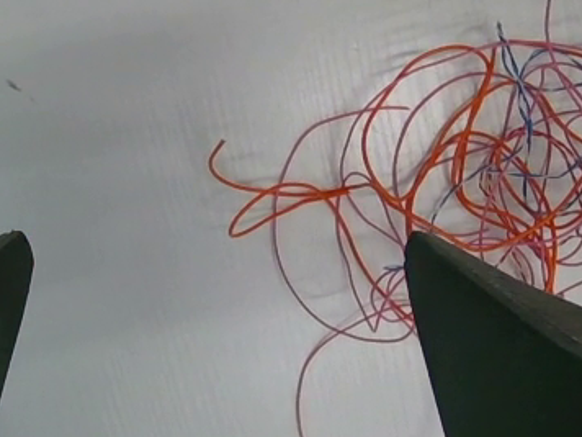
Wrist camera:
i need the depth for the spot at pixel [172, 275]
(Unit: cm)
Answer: 31.2
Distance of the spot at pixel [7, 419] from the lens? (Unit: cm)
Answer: 31.8
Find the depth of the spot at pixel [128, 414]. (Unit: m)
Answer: 0.323
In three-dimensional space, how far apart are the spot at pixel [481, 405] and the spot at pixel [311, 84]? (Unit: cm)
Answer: 21.2
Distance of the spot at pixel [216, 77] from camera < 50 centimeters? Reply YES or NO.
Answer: YES
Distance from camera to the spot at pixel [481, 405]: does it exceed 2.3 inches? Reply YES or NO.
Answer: YES
